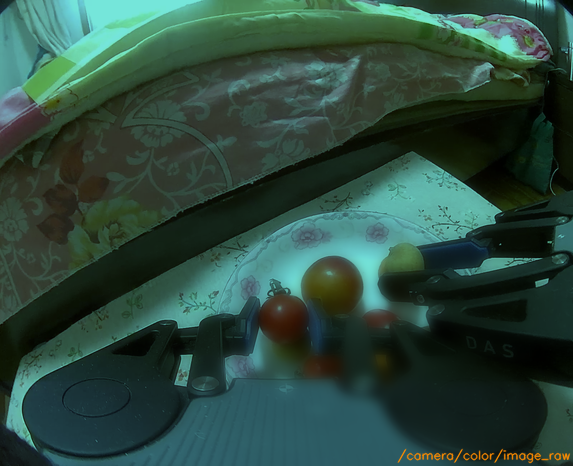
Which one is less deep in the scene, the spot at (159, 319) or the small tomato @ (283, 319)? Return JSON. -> {"value": "small tomato @ (283, 319)"}
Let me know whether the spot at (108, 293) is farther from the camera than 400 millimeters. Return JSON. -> {"value": false}
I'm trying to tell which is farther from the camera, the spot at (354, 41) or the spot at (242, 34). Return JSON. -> {"value": "spot at (354, 41)"}
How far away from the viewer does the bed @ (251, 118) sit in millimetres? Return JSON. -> {"value_mm": 204}
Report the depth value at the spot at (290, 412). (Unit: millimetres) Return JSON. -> {"value_mm": 52}
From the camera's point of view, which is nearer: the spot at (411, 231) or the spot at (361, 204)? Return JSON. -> {"value": "spot at (411, 231)"}
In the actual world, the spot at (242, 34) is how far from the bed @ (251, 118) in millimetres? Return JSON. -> {"value_mm": 80}
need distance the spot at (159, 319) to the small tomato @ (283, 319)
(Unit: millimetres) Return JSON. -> {"value_mm": 129}
